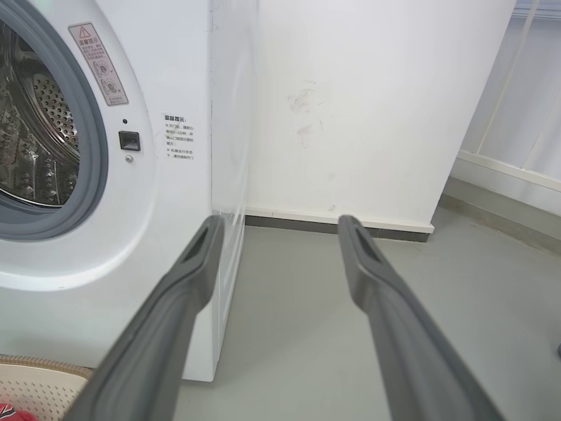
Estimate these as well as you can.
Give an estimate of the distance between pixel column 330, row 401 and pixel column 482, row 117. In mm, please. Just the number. 1483
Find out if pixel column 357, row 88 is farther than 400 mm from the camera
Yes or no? yes
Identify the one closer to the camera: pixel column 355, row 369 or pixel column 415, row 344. pixel column 415, row 344
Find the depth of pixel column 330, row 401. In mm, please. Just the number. 560
